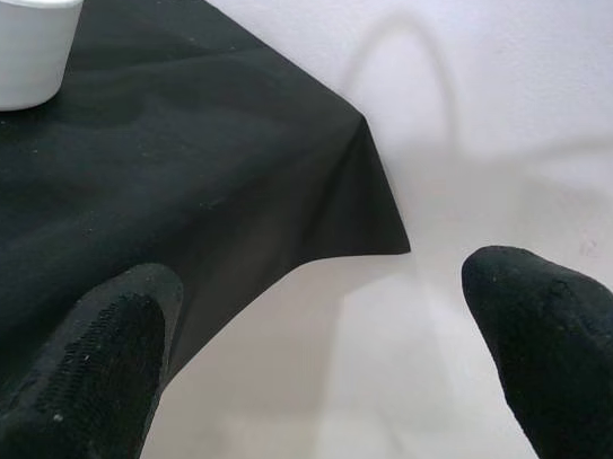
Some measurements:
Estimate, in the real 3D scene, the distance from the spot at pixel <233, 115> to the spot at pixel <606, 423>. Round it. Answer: 0.20 m.
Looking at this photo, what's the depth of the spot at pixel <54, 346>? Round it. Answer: 0.07 m.
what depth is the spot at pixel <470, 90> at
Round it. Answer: 0.30 m.
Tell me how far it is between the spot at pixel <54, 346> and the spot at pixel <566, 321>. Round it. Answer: 0.08 m.
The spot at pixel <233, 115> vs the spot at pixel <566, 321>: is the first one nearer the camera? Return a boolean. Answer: False
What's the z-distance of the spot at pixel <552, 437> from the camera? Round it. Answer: 0.07 m.
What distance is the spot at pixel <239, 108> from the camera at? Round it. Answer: 0.23 m.
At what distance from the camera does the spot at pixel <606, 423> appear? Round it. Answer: 0.06 m.
